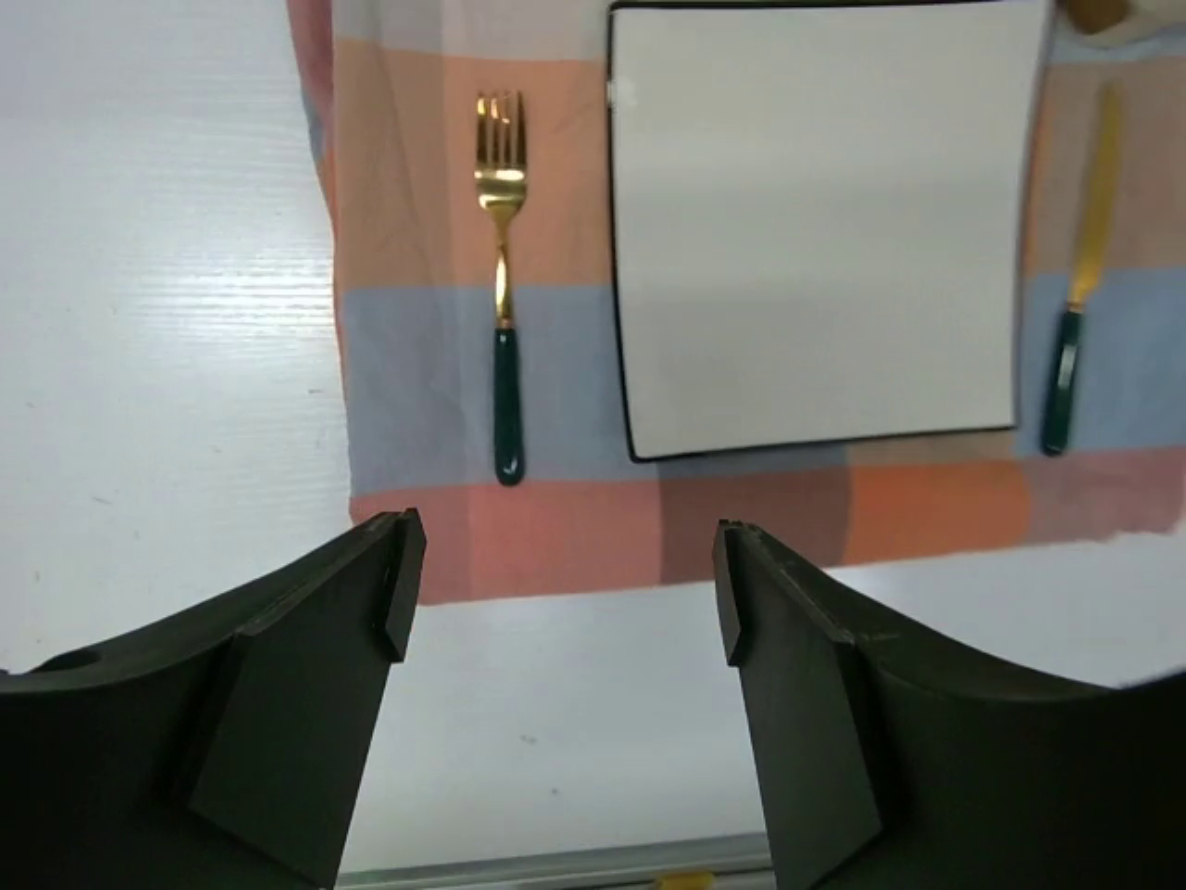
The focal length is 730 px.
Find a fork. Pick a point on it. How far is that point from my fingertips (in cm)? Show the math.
Where the fingertips would meet: at (563, 533), depth ≈ 14.9 cm
Fork: at (501, 167), depth ≈ 34.0 cm
Ahead = object depth − fingertip depth = 34.0 − 14.9 = 19.1 cm
Right of the fingertips ≈ -3.7 cm
Down from the fingertips ≈ -14.9 cm
Total distance = √(ahead² + right² + down²) = √(19.1² + (-3.7)² + (-14.9)²) = 24.5 cm
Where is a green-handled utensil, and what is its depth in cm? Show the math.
Pixel: (1105, 165)
Edge pixels: (1052, 456), (1117, 92)
Apparent size = √((1117 − 1052)² + (456 − 92)²) = 370 px
Actual size ≈ 19.1 cm
Distance = focal length × actual size / apparent size = 730 × 19.1 / 370 = 37.7 cm
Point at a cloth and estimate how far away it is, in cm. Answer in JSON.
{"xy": [595, 520], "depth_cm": 38.8}
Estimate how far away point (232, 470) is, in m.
0.38
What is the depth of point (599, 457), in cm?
38.2
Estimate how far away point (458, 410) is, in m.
0.37
